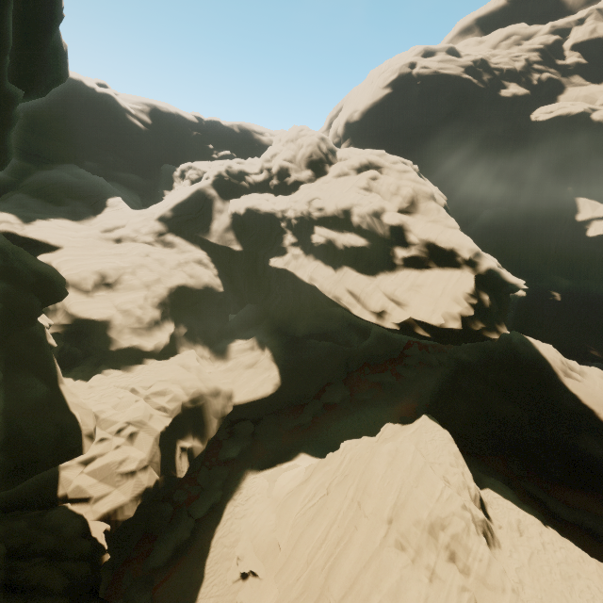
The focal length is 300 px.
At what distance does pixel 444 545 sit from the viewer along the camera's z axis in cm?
1334

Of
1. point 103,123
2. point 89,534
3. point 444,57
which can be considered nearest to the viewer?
point 89,534

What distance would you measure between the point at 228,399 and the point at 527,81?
84.4 meters

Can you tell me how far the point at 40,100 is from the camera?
37.3 m

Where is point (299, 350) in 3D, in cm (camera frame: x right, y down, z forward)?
(-25, 511, 3175)

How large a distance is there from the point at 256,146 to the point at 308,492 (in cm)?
6767

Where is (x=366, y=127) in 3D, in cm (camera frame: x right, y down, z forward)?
(1525, -4108, 7125)

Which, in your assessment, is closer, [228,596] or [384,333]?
[228,596]

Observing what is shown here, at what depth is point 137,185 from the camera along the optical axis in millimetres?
47469

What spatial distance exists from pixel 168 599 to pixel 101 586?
469 centimetres

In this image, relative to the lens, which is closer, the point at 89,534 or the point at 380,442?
the point at 89,534

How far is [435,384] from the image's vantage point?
32656mm

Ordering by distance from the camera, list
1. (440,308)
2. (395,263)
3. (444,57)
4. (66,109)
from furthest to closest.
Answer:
(444,57), (66,109), (395,263), (440,308)

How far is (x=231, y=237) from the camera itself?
111 feet

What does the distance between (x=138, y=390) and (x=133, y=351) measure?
3.98 meters

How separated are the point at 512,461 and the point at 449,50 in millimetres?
80759

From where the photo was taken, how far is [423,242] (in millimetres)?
26609

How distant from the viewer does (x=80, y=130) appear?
139 feet

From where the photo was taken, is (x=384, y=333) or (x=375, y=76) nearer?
(x=384, y=333)

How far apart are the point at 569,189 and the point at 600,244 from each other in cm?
1141

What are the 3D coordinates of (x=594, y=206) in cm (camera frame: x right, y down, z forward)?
(4897, -1585, 5047)

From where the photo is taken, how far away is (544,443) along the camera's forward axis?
25422mm

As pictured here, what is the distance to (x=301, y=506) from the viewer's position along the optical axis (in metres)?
18.4
